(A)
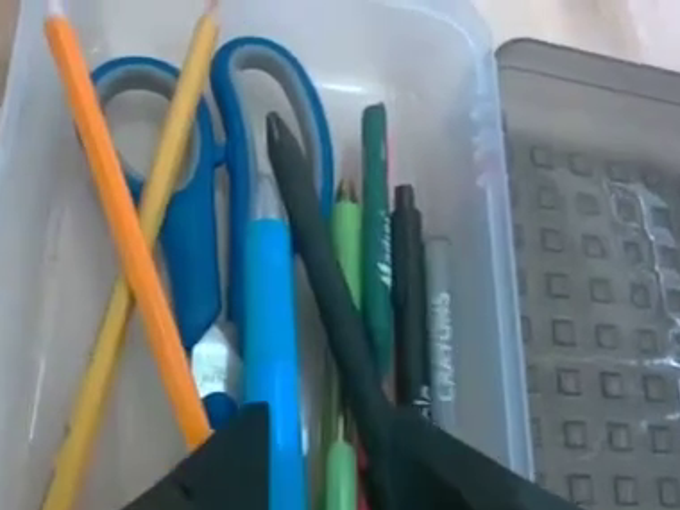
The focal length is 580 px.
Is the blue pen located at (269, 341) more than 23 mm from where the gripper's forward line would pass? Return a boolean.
false
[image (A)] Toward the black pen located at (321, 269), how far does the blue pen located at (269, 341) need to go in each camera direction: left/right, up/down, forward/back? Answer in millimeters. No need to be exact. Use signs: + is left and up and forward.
(-14, +19, +10)
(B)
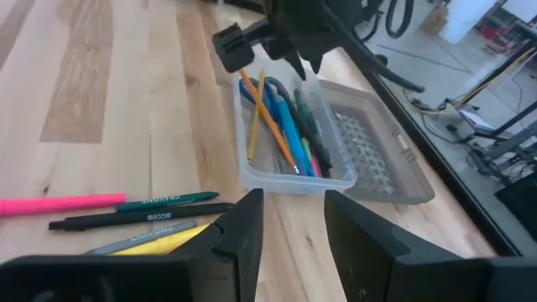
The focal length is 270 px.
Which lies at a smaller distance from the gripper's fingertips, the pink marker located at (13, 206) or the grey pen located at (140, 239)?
grey pen
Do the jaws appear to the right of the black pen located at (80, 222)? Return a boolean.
true
